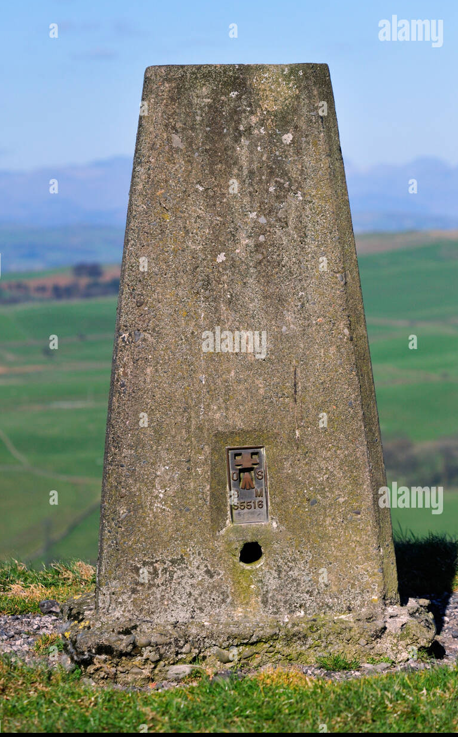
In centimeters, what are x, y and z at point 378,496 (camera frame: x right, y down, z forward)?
(117, 100, 701)

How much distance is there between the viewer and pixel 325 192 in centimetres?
697

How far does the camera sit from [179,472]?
267 inches

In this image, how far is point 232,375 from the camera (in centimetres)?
683

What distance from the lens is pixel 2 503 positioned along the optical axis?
2641 inches

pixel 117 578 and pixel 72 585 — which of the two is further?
pixel 72 585

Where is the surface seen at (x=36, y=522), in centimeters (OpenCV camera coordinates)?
(-1373, 1103, 6412)

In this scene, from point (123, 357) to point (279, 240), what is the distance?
4.92 ft

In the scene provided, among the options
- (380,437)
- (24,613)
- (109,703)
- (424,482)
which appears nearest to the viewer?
(109,703)

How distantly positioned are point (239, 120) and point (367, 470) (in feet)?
9.45

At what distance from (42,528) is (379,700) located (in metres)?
59.4

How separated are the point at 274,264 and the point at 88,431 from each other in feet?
244

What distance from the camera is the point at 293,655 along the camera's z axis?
22.4 feet

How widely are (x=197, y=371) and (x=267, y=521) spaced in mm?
1266

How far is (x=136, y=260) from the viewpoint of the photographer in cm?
690

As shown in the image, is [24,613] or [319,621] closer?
[319,621]

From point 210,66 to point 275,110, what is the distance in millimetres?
613

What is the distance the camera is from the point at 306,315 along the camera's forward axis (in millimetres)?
6888

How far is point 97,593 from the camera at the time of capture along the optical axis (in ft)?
22.5

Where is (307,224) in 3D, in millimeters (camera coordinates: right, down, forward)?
(607, -1113, 6945)

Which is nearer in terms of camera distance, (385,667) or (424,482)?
(385,667)

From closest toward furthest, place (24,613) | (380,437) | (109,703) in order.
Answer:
(109,703)
(380,437)
(24,613)

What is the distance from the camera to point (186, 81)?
22.7 ft
